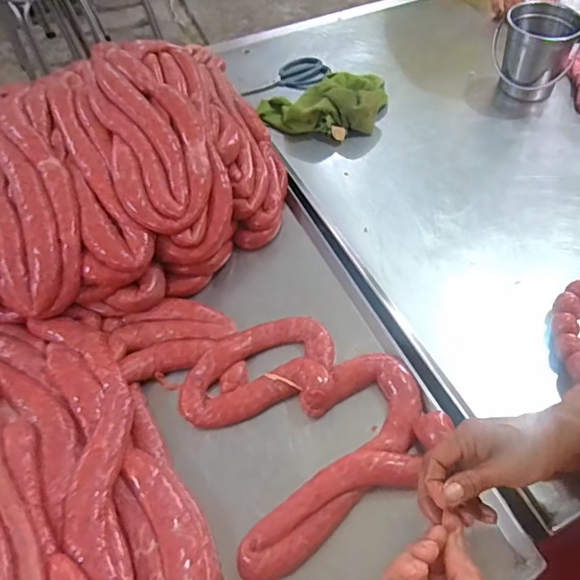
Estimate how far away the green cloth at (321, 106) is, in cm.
93.7
